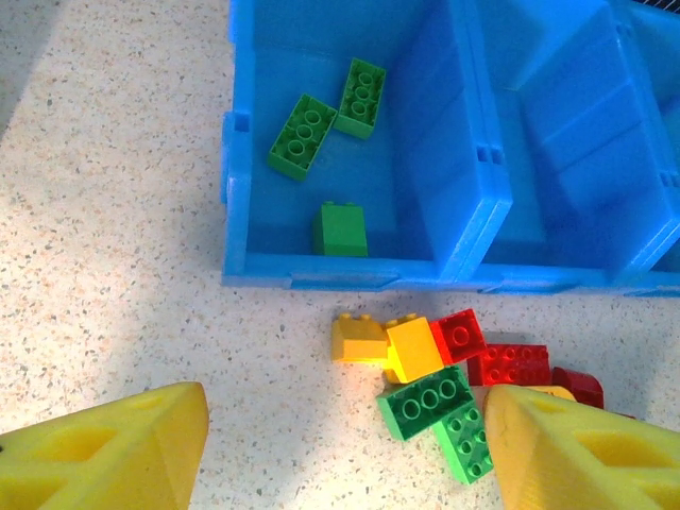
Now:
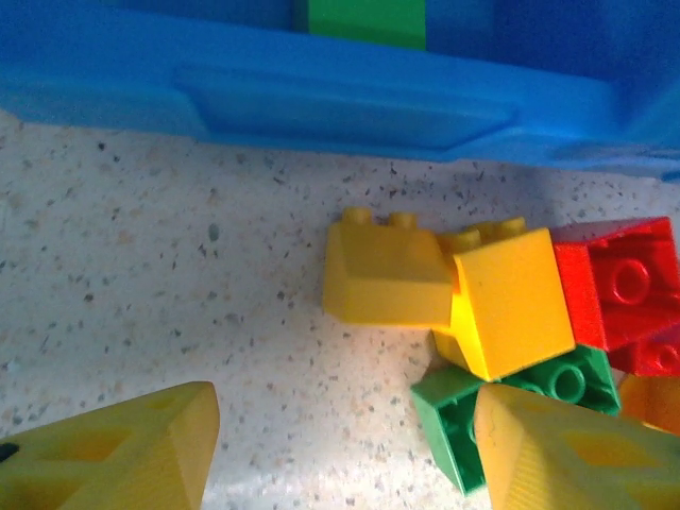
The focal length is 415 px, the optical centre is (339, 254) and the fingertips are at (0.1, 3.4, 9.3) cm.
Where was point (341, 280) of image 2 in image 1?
[341, 342]
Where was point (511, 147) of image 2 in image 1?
[403, 285]
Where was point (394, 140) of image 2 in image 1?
[357, 284]
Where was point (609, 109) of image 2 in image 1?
[432, 271]
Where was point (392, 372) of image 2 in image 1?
[366, 392]
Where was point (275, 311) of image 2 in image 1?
[310, 363]
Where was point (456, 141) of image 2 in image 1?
[382, 284]
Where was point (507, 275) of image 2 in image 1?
[409, 336]
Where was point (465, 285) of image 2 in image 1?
[392, 341]
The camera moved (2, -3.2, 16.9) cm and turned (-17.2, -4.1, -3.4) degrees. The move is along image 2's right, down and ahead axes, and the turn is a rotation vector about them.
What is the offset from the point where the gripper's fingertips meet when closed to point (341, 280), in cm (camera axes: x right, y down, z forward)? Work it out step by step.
Same point in image 1: (341, 342)
Lens distortion: small
Corrected for the turn = (341, 342) rotated by (17.2, 4.1, 3.4) degrees = (369, 217)
Parallax in y = 217 - 280 = -63 px
Pixels from centre = 217 - 254 = -37 px
Depth = (focal length · move down - pixels from centre · move ahead) / parallax = (415 · (-3.2) - (-37) · 16.9) / (-63) = (-1328 - (-625.3)) / (-63) = -702.7 / (-63) = 11.2 cm
Right of the camera = (x - centre x) · depth / focal length = (341 - 339) · 11.2 / 415 = 0.1 cm
Down from the camera = (y - centre y) · depth / focal length = (280 - 254) · 11.2 / 415 = 0.7 cm
Offset = (right, down, depth) - fingertips = (0.1, 0.7, 11.2) - (0.1, 3.4, 9.3) = (0.0, -2.7, 1.9) cm
If I closed now, would that point be between the fingertips? no
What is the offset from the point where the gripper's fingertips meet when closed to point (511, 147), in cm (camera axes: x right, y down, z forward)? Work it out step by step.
Same point in image 1: (403, 285)
Lens distortion: small
Corrected for the turn = (403, 285) rotated by (17.2, 4.1, 3.4) degrees = (438, 163)
Parallax in x = 438 - 511 = -73 px
Pixels from centre = 438 - 339 = 99 px
Depth = (focal length · move right - pixels from centre · move ahead) / parallax = (415 · 2 - 99 · 16.9) / (-73) = (830 - 1673.1) / (-73) = -843.1 / (-73) = 11.5 cm
Right of the camera = (x - centre x) · depth / focal length = (511 - 339) · 11.5 / 415 = 4.8 cm
Down from the camera = (y - centre y) · depth / focal length = (147 - 254) · 11.5 / 415 = -3.0 cm
Offset = (right, down, depth) - fingertips = (4.8, -3.0, 11.5) - (0.1, 3.4, 9.3) = (4.7, -6.4, 2.2) cm
If I closed now, would that point be between the fingertips? no
